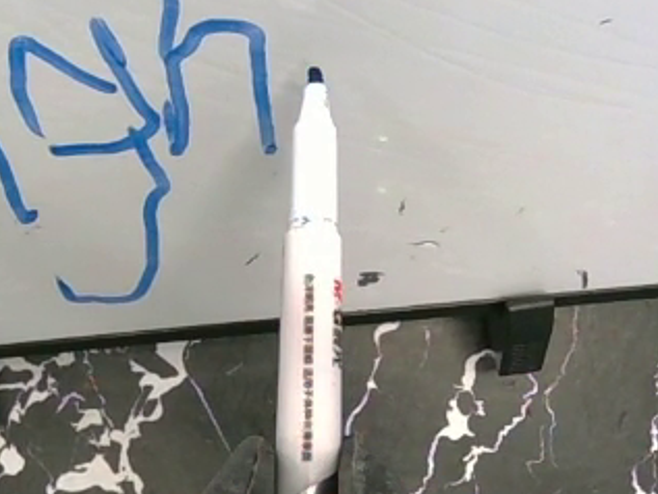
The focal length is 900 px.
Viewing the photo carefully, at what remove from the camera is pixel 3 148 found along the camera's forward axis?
0.601ft

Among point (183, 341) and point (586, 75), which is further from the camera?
point (183, 341)

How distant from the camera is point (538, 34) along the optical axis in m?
0.173

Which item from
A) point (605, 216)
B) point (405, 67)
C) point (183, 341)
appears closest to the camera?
point (405, 67)

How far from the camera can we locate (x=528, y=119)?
0.190 metres

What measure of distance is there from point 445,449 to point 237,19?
154 mm

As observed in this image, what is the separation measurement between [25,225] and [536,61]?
113 mm

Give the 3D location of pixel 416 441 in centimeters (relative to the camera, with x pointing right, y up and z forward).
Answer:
(2.7, -5.9, 26.8)

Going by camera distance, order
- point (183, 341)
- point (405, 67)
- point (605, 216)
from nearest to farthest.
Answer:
1. point (405, 67)
2. point (605, 216)
3. point (183, 341)

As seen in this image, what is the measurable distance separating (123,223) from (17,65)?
46 millimetres

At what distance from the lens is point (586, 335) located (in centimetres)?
27.4

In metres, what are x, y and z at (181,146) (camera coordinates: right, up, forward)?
(-0.030, 0.020, 0.188)

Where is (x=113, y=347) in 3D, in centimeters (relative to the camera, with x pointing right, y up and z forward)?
(-5.9, -2.8, 24.5)

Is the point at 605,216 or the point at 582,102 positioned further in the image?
the point at 605,216

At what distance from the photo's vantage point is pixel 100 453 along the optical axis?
0.261m

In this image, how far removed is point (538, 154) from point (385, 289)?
0.056 metres

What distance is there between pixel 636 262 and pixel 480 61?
0.285ft

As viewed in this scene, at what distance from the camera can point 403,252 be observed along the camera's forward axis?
222 millimetres

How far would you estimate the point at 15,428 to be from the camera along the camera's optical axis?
0.852 ft

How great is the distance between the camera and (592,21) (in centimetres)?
17.2

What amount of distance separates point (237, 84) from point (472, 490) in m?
0.153

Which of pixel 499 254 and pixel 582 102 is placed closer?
pixel 582 102

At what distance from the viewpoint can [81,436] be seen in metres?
0.261
